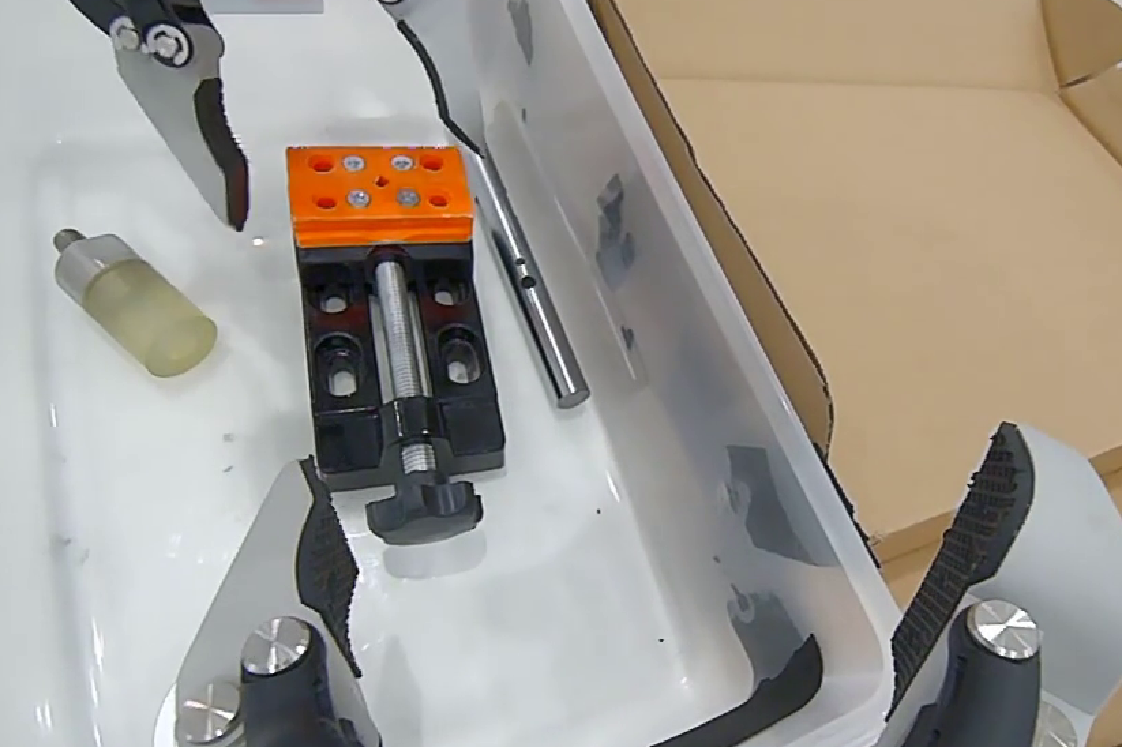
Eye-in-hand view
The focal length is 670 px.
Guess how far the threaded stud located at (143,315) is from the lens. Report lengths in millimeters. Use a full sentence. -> The depth of the threaded stud located at (143,315) is 204 millimeters.
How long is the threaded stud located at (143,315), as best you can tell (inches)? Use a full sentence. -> Judging from the image, the threaded stud located at (143,315) is about 2.5 inches long.
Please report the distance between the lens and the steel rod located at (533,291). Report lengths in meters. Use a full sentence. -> The depth of the steel rod located at (533,291) is 0.257 meters.
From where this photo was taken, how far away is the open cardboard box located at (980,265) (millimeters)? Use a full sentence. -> The open cardboard box located at (980,265) has a depth from the camera of 273 millimeters.
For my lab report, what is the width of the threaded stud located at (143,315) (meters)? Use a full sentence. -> A gripper closing on the threaded stud located at (143,315) needs an opening of about 0.024 meters.
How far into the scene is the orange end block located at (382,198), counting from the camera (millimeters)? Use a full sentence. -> The z-distance from the camera to the orange end block located at (382,198) is 214 millimeters.
